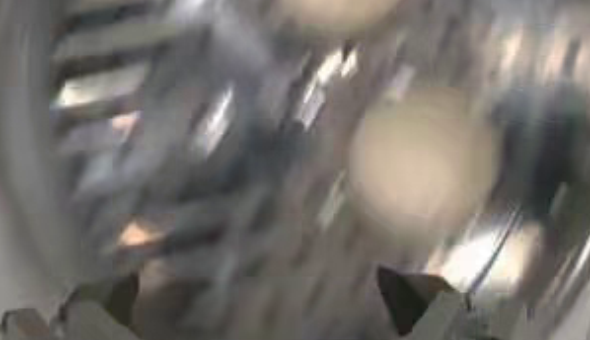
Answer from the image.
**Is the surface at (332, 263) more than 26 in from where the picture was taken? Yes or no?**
No.

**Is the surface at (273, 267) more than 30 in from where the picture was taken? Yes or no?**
No.

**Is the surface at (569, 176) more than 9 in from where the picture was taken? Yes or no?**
Yes.

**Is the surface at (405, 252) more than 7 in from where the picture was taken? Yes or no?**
Yes.

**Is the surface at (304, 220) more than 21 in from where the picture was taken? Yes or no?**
No.

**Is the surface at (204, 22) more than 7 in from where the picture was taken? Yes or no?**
Yes.

